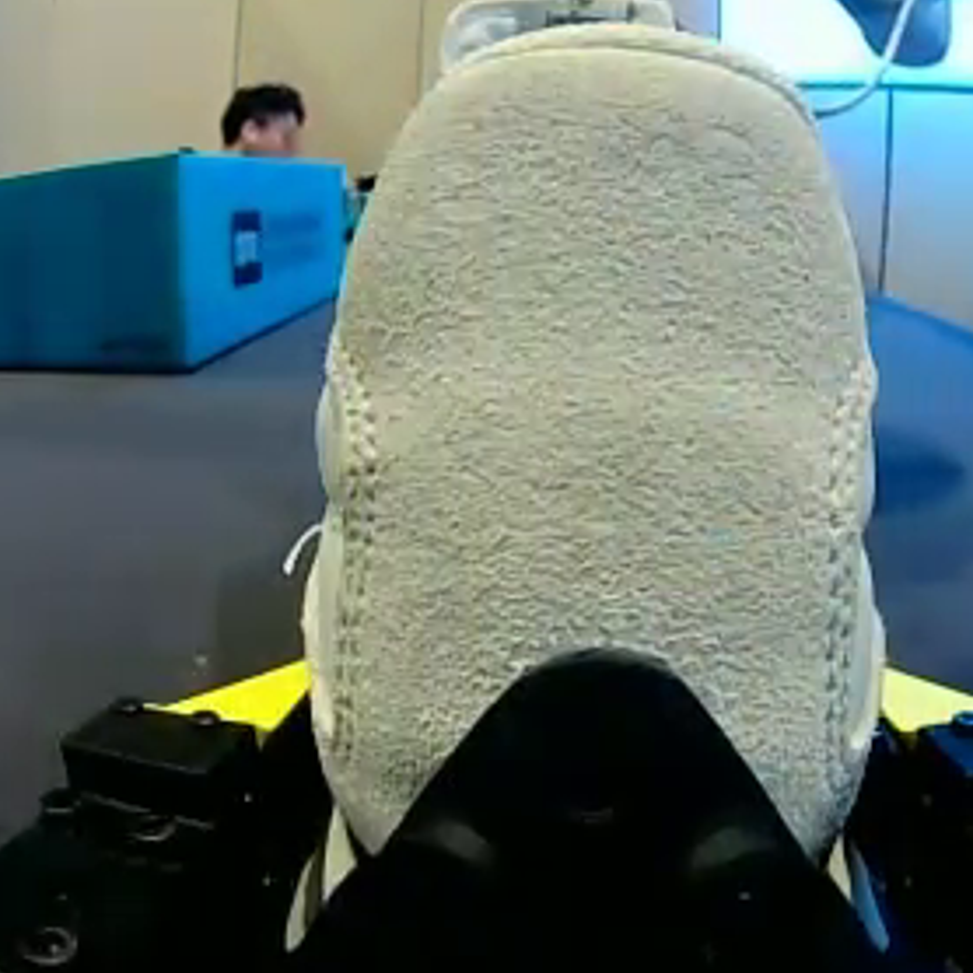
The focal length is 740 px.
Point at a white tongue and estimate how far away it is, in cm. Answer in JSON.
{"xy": [593, 411], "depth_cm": 8.2}
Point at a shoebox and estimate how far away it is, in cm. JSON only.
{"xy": [134, 264], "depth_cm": 40.6}
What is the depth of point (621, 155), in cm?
8.5
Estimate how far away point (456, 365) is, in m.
0.083
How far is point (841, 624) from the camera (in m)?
0.081
